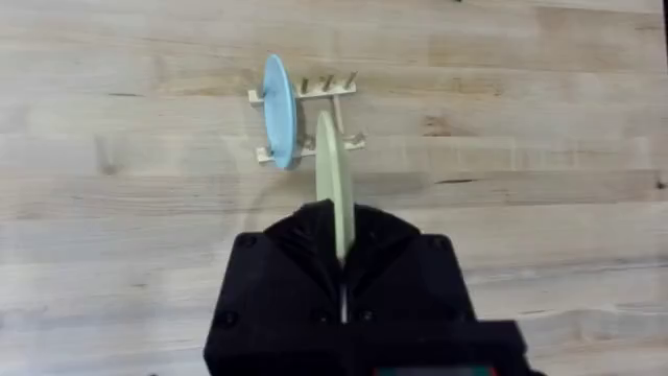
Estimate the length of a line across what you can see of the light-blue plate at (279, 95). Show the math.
Physical size ≈ 10.7 cm
Edges: (277, 56), (282, 168)
Apparent size = √((282 − 277)² + (168 − 56)²) = 112 px
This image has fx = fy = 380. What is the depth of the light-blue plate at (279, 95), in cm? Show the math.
Distance from the camera = focal length × physical size / apparent size = 380 × 10.7 / 112 = 36.3 cm
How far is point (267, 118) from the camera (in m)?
0.434
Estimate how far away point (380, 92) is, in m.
0.477
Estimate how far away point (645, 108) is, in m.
0.546
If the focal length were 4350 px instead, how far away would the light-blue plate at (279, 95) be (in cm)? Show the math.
Distance from the camera = focal length × physical size / apparent size = 4350 × 10.7 / 112 = 415.6 cm
